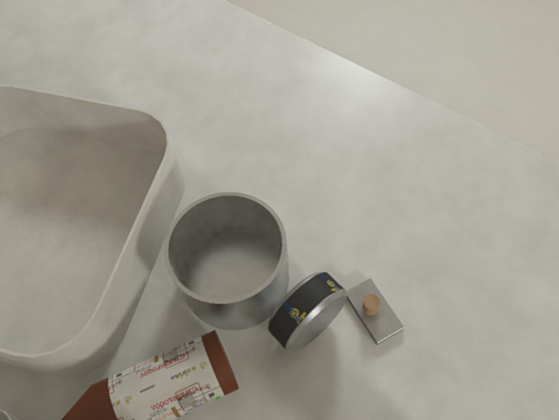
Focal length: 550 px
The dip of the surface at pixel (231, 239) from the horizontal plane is 0°.
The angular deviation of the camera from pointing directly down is 30°.
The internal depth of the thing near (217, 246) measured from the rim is 8 cm.
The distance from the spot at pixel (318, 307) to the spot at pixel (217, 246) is 17 cm.
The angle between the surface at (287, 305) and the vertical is 64°.
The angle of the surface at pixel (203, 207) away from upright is 0°.
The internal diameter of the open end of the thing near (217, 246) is 12 cm.
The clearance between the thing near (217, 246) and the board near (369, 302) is 6 cm.
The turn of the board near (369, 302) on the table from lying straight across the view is 61°.
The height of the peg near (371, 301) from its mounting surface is 2 cm.
